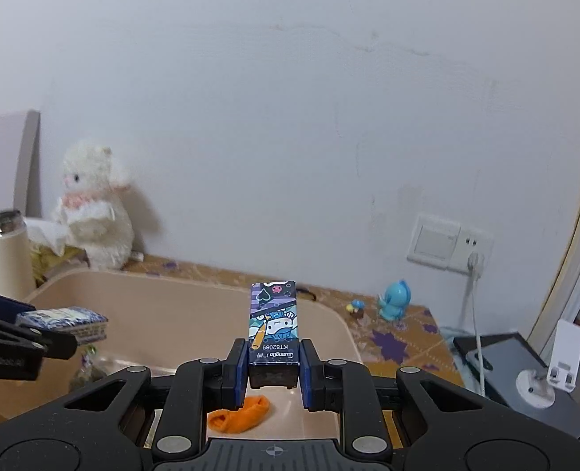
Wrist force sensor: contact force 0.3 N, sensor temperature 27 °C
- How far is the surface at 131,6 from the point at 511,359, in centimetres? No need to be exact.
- 100 centimeters
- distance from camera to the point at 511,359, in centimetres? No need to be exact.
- 52 centimeters
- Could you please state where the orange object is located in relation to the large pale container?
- Inside the container
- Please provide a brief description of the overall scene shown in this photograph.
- A black gripper is holding a dark printed item in front of a large, pale, open container on a patterned surface. Various objects rest around the container, and part of another black device is visible at the left edge. A plain, light-coloured wall with a switch and a socket forms the background.
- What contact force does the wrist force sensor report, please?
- The wrist force sensor reports a contact force of 0.3 N.
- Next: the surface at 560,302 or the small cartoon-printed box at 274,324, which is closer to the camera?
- The small cartoon-printed box at 274,324
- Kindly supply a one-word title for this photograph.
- Grasping
